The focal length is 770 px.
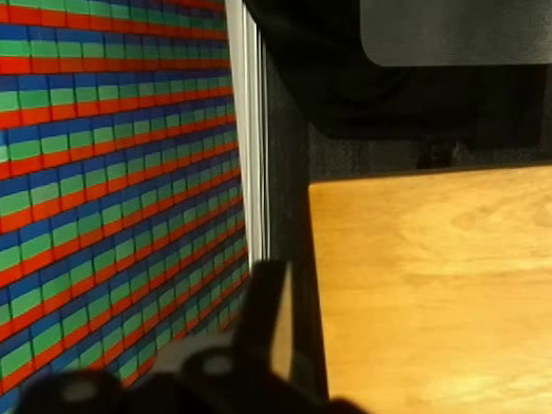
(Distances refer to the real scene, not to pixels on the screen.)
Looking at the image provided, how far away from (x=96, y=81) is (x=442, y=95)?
1.984 ft

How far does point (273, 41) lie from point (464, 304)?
81.7 centimetres

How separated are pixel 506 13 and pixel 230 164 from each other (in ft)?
2.380

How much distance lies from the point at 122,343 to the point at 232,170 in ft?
1.325

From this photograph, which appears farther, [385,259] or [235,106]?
[235,106]

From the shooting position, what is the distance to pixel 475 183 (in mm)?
440

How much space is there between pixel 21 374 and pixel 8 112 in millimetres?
230

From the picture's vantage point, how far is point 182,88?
3.411 feet

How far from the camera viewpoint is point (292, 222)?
1.388 metres

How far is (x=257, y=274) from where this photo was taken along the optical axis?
149 millimetres

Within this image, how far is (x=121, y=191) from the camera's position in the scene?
0.886m

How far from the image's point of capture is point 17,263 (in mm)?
710

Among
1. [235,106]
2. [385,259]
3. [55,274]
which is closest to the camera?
[385,259]

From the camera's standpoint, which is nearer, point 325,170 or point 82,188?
point 82,188

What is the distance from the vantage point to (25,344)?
719mm

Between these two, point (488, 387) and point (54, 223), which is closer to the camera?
point (488, 387)

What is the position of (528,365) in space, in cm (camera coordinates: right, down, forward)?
(15.1, 9.5, 45.5)

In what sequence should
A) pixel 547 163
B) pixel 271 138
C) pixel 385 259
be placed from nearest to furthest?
pixel 547 163
pixel 385 259
pixel 271 138

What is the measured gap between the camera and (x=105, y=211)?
85.1cm

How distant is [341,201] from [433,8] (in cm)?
16.6

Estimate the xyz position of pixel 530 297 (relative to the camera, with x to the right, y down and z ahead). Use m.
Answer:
(0.150, 0.054, 0.447)

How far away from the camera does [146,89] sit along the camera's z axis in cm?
94.3

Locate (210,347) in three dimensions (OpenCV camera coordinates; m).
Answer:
(-0.010, 0.021, 0.120)
